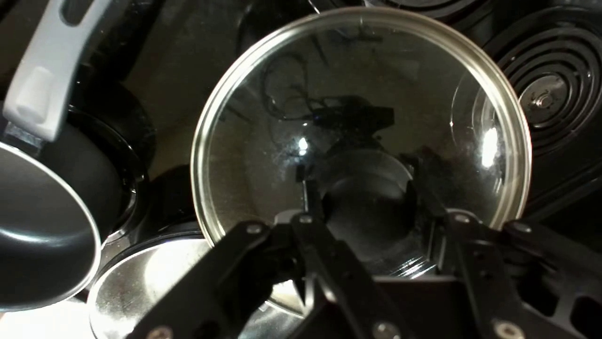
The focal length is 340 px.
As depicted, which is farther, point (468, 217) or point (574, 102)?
point (574, 102)

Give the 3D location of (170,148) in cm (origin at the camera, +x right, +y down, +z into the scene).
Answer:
(-14.3, -2.4, 37.2)

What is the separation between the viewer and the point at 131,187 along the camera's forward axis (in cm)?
38.6

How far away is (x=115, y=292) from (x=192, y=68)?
0.268 m

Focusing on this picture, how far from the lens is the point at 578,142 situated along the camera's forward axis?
0.414m

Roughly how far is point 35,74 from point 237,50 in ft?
0.525

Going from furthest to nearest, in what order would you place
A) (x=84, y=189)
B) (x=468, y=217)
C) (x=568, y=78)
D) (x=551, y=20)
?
(x=568, y=78), (x=551, y=20), (x=84, y=189), (x=468, y=217)

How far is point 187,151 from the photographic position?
37.6 centimetres

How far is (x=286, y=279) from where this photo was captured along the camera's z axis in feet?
0.396

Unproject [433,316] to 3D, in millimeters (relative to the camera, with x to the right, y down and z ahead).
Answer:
(31, 35, 83)

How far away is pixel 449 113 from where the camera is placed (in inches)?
7.58

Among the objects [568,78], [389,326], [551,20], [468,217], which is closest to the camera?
[389,326]

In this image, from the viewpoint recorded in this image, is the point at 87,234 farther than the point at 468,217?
Yes

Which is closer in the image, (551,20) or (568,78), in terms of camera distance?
(551,20)

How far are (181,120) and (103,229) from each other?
0.415 feet

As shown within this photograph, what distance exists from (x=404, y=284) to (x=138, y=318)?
44.3cm

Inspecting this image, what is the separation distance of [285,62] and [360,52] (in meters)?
0.040

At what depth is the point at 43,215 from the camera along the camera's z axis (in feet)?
1.257

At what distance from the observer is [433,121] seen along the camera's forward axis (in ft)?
0.636

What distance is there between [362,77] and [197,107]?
0.217 metres

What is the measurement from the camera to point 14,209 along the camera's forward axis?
14.80 inches

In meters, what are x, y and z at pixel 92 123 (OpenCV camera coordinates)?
(-0.210, -0.046, 0.344)

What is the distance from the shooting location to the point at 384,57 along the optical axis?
0.604 feet
